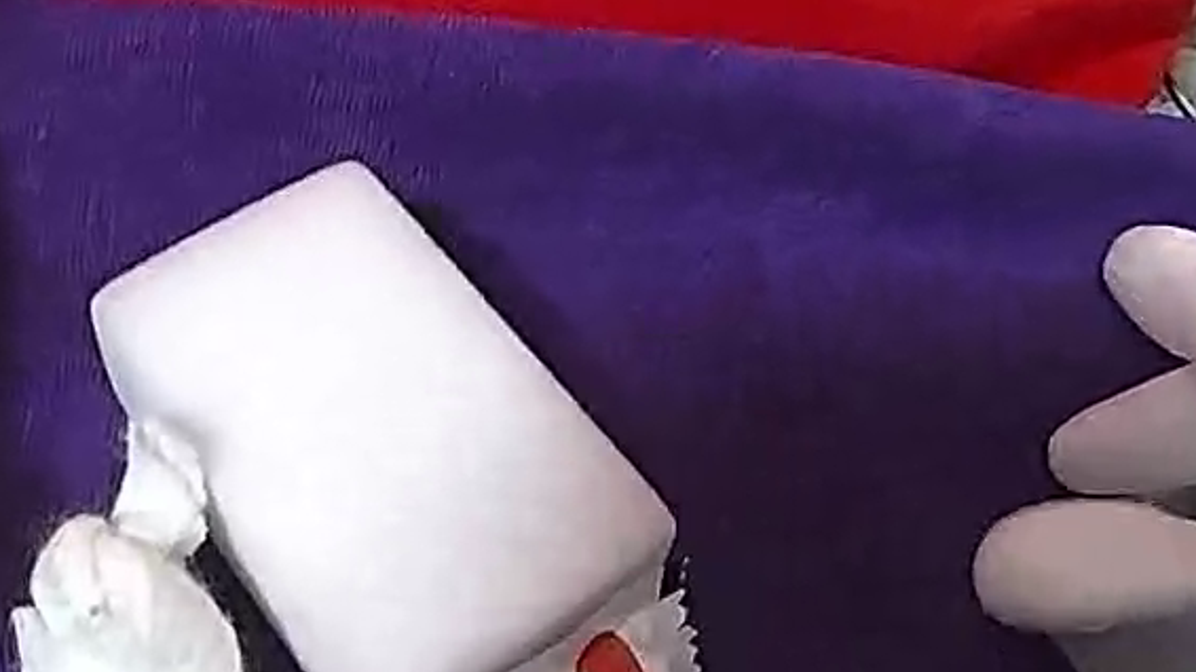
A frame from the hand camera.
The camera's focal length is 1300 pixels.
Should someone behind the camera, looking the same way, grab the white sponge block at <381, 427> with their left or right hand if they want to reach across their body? right
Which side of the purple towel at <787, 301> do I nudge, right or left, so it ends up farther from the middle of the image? left
